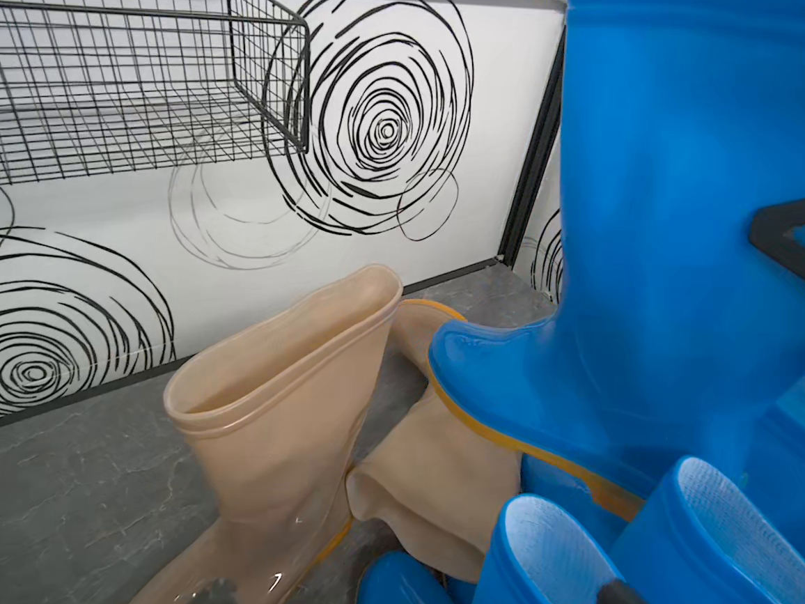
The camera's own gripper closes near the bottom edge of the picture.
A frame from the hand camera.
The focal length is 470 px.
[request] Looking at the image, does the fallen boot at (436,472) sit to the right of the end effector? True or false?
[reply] true
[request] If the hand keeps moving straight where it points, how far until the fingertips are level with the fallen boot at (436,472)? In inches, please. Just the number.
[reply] 10.7
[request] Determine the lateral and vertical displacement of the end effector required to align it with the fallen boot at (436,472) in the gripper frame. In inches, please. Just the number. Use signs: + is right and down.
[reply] [0.6, 8.7]
